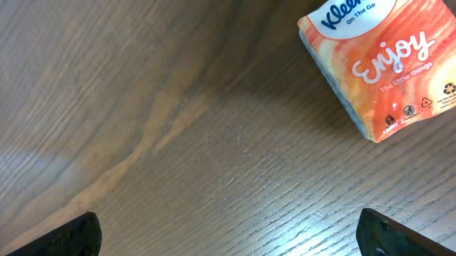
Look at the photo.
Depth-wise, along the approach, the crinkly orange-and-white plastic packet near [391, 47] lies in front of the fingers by 4.6 centimeters.
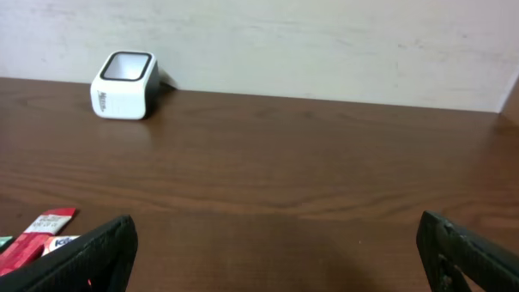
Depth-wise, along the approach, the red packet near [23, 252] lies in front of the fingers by 10.8 centimeters.
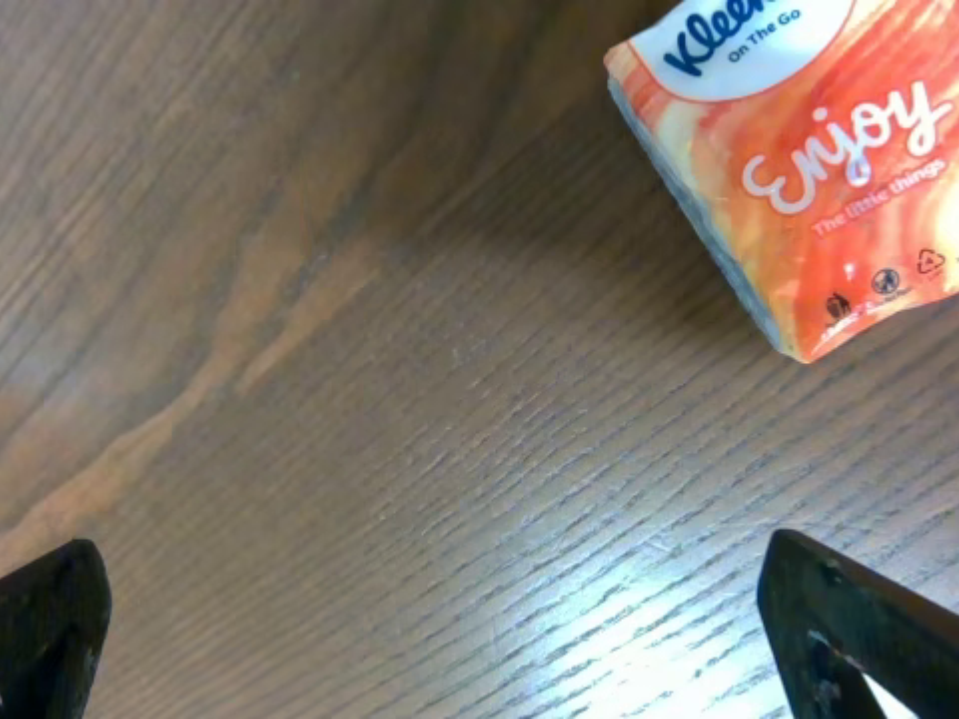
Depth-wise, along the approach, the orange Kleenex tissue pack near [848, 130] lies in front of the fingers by 4.5 centimeters.
